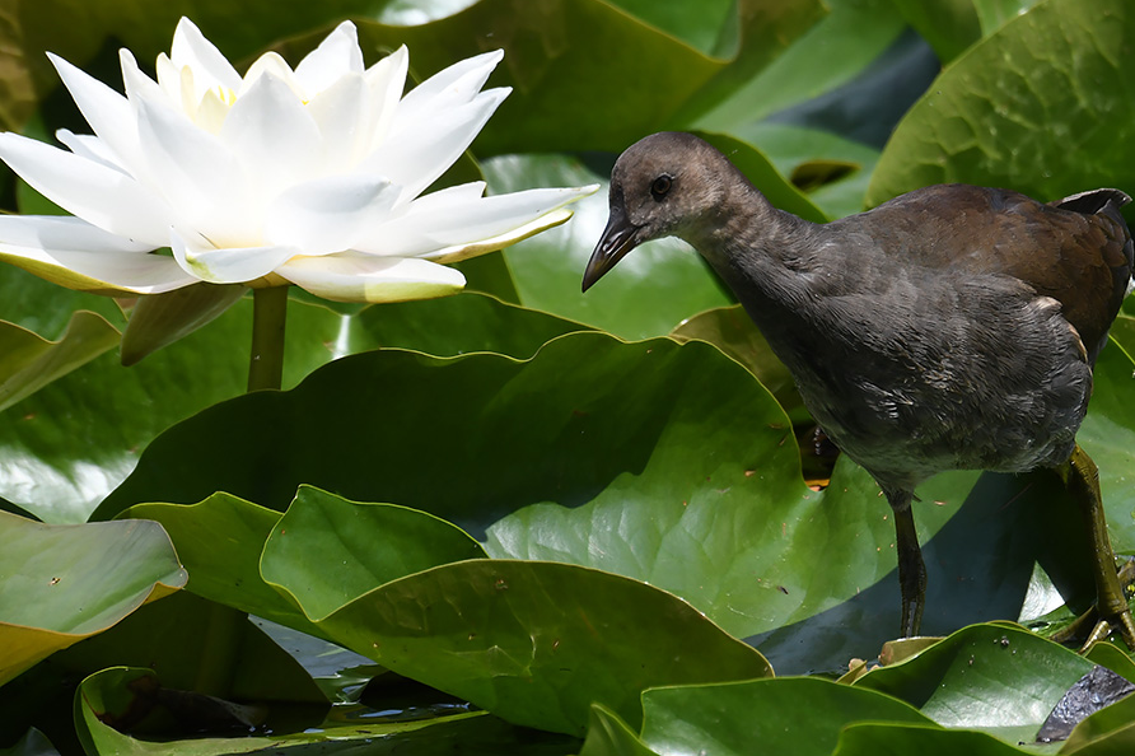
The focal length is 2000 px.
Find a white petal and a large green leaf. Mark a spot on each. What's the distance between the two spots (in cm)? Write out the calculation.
White petal: pixel (468, 222), depth ≈ 64.0 cm
Large green leaf: pixel (457, 427), depth ≈ 66.1 cm
Offset in the image plane ≈ 6.7 cm
Depth offset = 66.1 - 64.0 = 2.1 cm
Distance = sqrt(offset in the image plane^2 + depth offset^2) = sqrt(6.7^2 + 2.1^2) = 7.0 cm
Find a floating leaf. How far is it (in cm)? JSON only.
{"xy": [533, 637], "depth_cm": 57.9}
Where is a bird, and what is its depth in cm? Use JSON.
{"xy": [914, 323], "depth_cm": 69.1}
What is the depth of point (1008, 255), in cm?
72.4
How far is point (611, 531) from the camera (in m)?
0.67
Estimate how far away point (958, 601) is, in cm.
69.2
